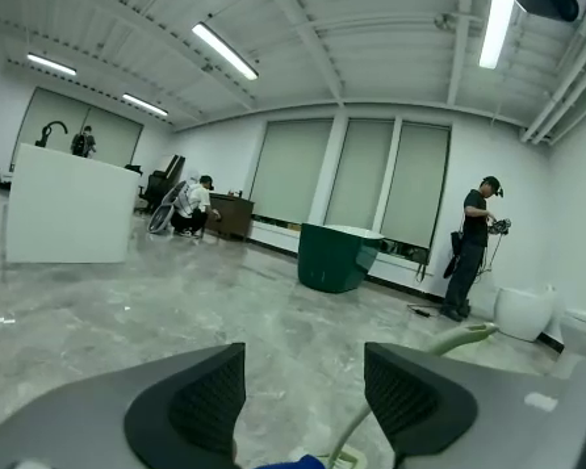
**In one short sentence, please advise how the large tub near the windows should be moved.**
It should be lifted by two people with a firm hold on opposite sides, rather than dragged across the glossy floor.

**Which is at a greater distance from the camera, the surface at (x=431, y=89) or the standing person at (x=474, y=243)?**
the surface at (x=431, y=89)

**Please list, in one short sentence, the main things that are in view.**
In view are several people, a green tub, a white counter with a black faucet, a brown cabinet, covered windows, ceiling lights and the gripper's jaws.

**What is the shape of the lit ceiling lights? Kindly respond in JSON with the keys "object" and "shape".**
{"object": "ceiling lights", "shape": "long, narrow bars"}

**Give me the depth of the green bin at (x=335, y=256). [feet]**
5.1 ft

